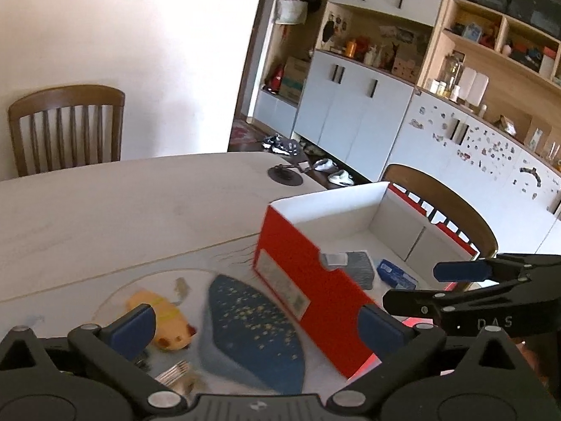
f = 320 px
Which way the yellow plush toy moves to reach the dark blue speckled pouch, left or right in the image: right.
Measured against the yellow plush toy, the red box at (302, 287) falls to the right in the image.
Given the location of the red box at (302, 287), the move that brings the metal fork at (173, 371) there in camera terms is 13.2 cm to the right, 7.0 cm up and 8.5 cm forward.
